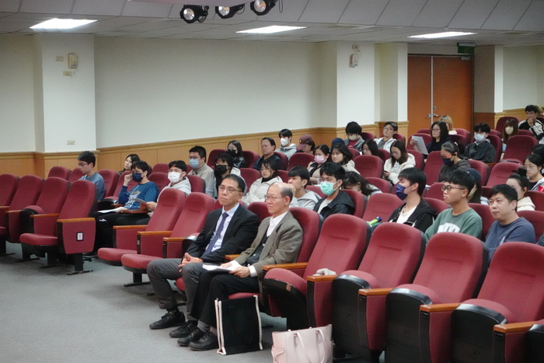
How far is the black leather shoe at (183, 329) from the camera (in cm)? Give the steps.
Opposite edges: (170, 337), (197, 321)
Actual span across the line of sight ≈ 23.2 cm
Span in the image = √((197 − 170)² + (337 − 321)²) = 31 px
Focal length ≈ 1060 px
Distance = focal length × actual span ÷ span in the image = 1060 × 23.2 ÷ 31 = 793.3 cm
